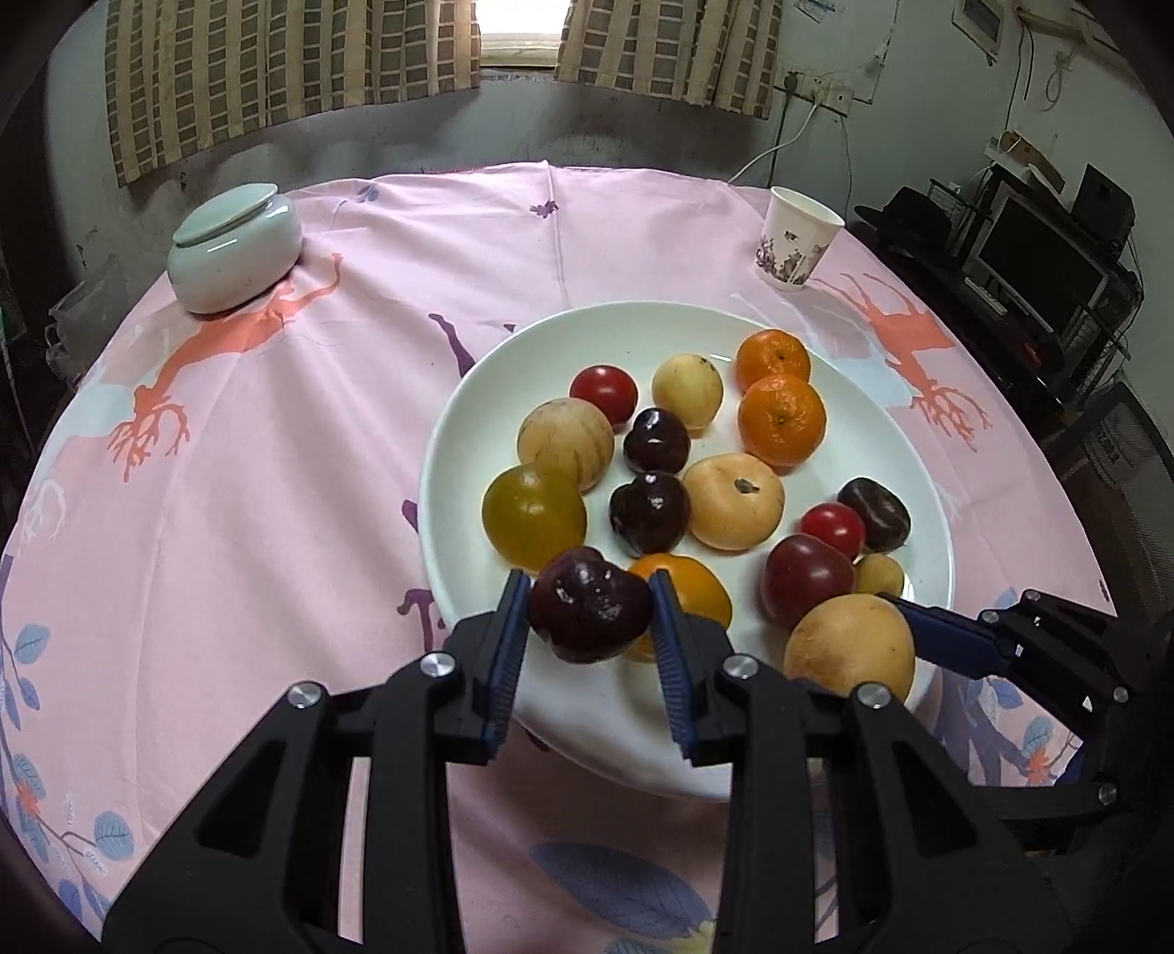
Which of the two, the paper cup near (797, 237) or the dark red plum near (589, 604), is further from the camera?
the paper cup
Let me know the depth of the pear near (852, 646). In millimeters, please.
103mm
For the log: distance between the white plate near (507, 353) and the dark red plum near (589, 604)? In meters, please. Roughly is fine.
0.15m
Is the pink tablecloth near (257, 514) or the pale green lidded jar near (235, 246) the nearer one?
the pink tablecloth
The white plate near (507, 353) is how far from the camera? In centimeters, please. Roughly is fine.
22cm
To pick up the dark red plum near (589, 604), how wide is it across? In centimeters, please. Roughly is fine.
3cm
